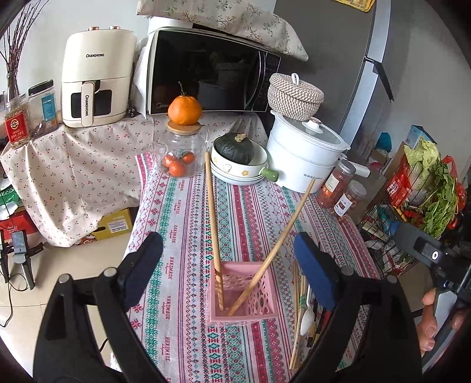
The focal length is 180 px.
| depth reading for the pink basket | 7.7 in. |
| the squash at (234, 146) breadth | 4.0 in. |
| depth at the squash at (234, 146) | 17.1 in. |
